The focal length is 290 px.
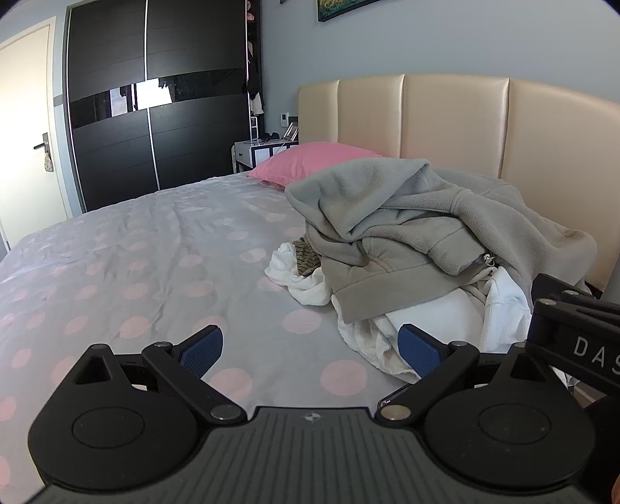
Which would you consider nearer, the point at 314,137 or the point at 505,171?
the point at 505,171

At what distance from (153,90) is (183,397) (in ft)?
8.67

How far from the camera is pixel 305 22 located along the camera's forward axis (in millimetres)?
1506

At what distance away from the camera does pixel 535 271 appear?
1.270 feet

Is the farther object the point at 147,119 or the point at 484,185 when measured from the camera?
the point at 147,119

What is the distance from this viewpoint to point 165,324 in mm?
512

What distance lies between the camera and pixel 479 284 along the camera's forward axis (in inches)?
15.98

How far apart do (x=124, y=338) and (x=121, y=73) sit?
7.806 ft

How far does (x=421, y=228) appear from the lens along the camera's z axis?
1.449 feet

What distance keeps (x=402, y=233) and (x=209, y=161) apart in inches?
92.68

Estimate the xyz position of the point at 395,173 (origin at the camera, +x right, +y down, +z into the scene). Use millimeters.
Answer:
(145, -146, 470)

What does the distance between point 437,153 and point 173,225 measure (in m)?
1.03

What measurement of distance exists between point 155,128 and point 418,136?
2.10 m

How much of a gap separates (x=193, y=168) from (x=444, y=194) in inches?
93.54

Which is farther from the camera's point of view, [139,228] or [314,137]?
[314,137]

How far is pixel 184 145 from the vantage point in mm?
2211

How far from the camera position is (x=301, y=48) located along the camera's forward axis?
1652 mm

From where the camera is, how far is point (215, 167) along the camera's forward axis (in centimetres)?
242.5

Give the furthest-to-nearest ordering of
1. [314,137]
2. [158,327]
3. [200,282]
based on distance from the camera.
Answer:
1. [314,137]
2. [200,282]
3. [158,327]

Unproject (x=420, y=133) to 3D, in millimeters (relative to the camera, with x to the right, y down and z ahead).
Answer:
(437, -497, 1026)

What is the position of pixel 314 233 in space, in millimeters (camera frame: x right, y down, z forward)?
(4, -45, 551)

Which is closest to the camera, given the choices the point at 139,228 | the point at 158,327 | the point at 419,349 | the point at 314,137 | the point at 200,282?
the point at 419,349

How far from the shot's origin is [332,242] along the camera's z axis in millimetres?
526
